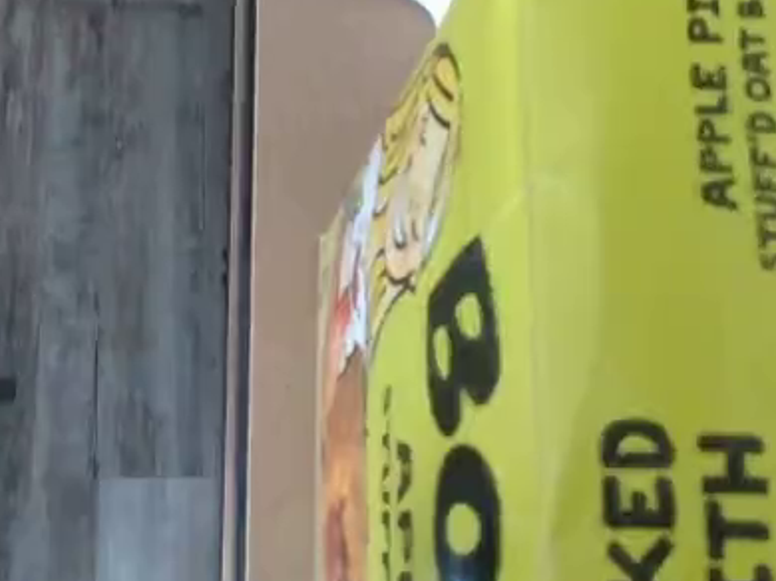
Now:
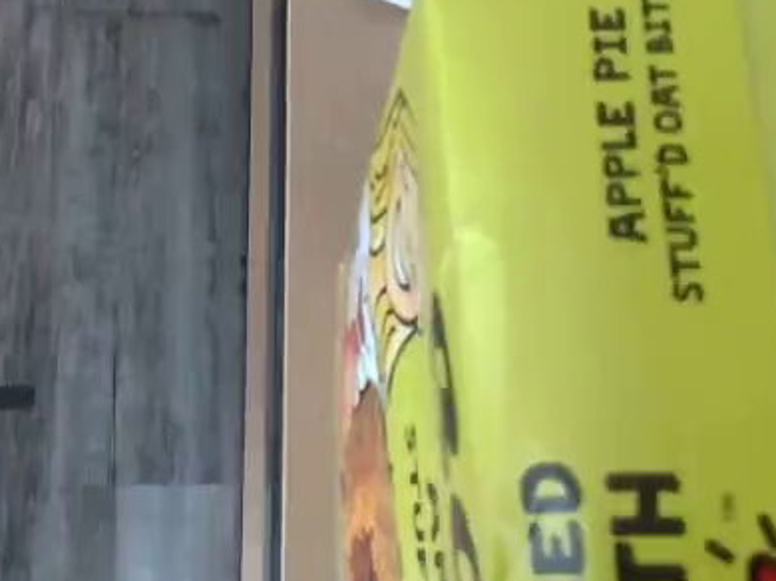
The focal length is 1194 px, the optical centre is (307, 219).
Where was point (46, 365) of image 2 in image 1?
[27, 357]
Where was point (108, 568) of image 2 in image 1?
[89, 561]
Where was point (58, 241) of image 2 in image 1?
[40, 233]
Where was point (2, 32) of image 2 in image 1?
out of view
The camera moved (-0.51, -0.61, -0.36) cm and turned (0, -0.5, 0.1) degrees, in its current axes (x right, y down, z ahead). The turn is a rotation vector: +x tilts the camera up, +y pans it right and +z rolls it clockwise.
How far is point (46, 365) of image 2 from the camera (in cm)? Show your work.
Match in image 1: (27, 357)
Lens distortion: small
Without the rotation = (27, 357) rotated by (0, 0.5, -0.1) degrees = (38, 357)
Parallax in x = 38 − 46 = -8 px, too small to triangulate
Depth by eye ≈ 98.9 cm
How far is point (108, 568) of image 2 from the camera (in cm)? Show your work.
Match in image 1: (89, 561)
Lens distortion: small
Without the rotation = (89, 561) rotated by (0, 0.5, -0.1) degrees = (100, 561)
Parallax in x = 100 − 108 = -8 px, too small to triangulate
Depth by eye ≈ 94.3 cm
